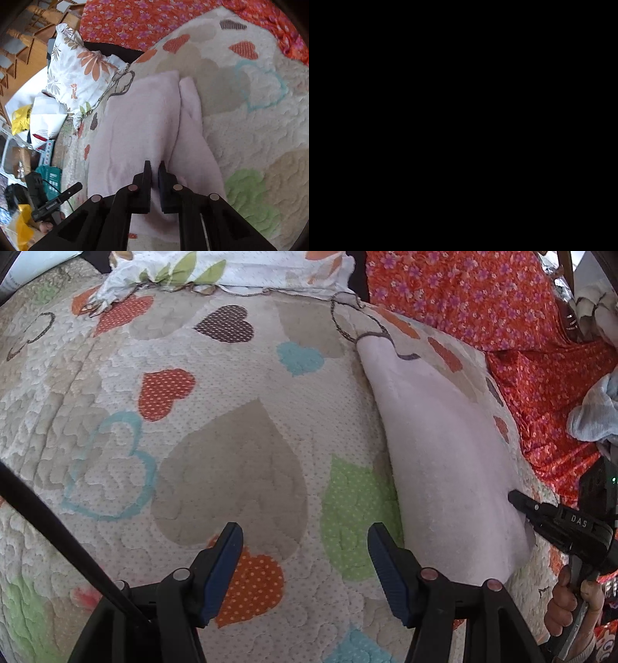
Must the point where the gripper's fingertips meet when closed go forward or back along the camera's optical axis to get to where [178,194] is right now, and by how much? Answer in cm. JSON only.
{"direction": "back", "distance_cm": 5.9}

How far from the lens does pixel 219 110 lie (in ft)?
0.464

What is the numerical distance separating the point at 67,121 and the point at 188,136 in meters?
0.900

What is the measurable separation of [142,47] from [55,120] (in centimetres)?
73.6

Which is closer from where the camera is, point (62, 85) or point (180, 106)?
point (180, 106)

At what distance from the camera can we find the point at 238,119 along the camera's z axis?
4.73 inches

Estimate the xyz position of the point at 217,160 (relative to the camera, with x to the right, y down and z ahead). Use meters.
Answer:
(0.076, 0.032, 0.123)

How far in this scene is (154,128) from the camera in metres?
0.137

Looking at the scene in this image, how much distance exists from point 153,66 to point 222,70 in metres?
0.175

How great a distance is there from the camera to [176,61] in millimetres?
221

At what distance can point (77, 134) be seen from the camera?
0.536 metres

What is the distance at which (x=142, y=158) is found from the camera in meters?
0.131

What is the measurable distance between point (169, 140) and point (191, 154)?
0.029m

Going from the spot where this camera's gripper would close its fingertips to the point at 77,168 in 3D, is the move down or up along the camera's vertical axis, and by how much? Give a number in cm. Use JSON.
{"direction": "down", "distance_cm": 11.4}

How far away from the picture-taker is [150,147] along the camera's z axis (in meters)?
0.129

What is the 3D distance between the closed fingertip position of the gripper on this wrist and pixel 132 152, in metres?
0.034

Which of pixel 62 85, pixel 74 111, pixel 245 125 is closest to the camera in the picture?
pixel 245 125

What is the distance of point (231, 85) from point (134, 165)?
0.578 ft

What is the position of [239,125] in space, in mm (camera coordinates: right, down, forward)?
(106, -9, 118)

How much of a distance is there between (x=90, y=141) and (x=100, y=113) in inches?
4.30

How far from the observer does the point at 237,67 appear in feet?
0.437

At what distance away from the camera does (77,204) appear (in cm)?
32.0

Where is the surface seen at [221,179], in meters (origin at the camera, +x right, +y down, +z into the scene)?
(0.071, 0.047, 0.103)

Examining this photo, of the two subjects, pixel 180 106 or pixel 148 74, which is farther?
pixel 148 74

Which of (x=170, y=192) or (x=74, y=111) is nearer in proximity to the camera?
(x=170, y=192)

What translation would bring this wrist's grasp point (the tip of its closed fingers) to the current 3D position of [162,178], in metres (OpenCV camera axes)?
(0.007, -0.001, -0.040)

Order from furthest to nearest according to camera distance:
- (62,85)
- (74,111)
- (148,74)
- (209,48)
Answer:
(74,111), (62,85), (148,74), (209,48)
